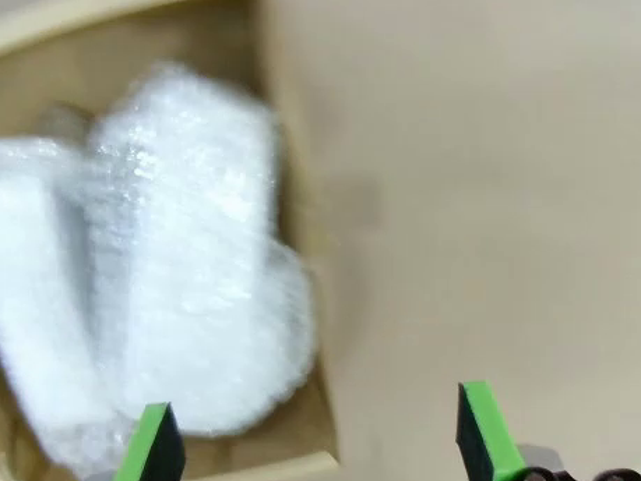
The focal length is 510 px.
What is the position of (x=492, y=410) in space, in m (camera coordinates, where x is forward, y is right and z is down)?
(0.118, 0.044, 0.043)

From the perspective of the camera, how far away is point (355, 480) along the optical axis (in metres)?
0.36

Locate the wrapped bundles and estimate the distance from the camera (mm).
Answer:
[187, 243], 190 mm

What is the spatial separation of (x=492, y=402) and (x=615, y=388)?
34.2 cm

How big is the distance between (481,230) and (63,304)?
242mm

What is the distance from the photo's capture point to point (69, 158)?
184 mm

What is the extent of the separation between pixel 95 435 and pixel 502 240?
26.5 cm

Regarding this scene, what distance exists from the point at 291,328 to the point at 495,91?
0.622 ft

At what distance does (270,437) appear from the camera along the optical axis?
10.06 inches

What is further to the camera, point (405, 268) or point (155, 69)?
point (405, 268)

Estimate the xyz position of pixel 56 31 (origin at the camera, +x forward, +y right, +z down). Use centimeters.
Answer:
(16.5, -10.0, -8.1)

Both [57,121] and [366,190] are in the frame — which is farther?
[366,190]

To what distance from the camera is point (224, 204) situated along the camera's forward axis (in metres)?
0.19

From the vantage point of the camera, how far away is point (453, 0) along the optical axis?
265mm

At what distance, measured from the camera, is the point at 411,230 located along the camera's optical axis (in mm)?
303

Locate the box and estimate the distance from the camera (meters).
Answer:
(70,25), 0.163 meters

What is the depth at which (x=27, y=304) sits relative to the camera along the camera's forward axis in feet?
0.65

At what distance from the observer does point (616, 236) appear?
0.33m

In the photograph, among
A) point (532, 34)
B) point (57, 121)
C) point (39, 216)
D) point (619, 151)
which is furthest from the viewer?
point (619, 151)
